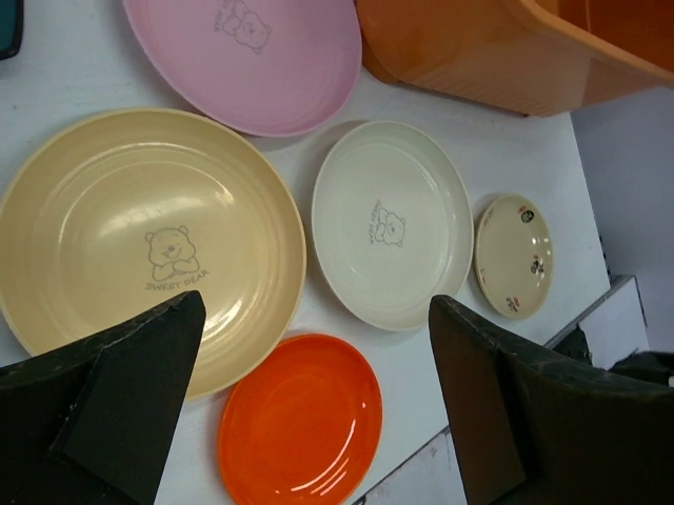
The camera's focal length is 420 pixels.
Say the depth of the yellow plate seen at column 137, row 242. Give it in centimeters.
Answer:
28.6 cm
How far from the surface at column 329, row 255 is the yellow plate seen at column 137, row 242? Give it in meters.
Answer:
0.158 m
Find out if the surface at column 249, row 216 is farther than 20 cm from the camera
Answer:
yes
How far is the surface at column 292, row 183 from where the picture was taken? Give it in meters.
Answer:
0.358 m
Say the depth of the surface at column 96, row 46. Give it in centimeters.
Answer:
28.1 cm
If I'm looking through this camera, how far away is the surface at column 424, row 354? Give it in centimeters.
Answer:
43.0 cm
